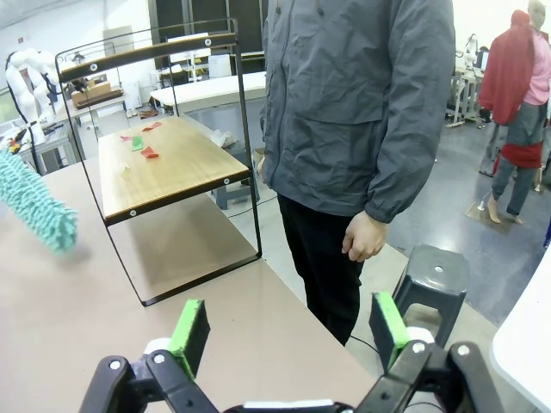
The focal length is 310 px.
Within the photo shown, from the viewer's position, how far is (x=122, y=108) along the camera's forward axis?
5.497 metres

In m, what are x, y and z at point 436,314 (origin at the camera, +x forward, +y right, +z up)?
(1.232, 0.734, -0.452)

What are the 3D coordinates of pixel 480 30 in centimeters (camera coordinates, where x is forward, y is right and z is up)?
(338.7, 314.7, 283.5)

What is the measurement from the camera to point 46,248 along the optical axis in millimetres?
550

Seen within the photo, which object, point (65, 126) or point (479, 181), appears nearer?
point (65, 126)

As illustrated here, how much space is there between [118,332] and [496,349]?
529 millimetres

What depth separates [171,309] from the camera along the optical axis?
1.391ft

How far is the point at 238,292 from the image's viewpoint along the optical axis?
45.2 cm

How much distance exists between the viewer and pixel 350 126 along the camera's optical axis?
0.541 meters

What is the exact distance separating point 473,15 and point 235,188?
177.76 inches

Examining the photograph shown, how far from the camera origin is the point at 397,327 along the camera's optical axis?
0.349 feet

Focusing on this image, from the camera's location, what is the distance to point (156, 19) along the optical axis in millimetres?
5135

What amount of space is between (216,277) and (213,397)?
0.667 ft

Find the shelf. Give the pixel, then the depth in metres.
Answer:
(172,176), 0.418 metres

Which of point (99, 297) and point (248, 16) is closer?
point (99, 297)

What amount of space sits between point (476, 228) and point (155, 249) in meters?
2.054

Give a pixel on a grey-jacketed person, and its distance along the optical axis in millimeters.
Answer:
(354, 111), 521 millimeters

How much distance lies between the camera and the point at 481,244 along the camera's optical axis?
1680 millimetres

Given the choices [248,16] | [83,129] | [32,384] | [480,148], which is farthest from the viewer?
[248,16]
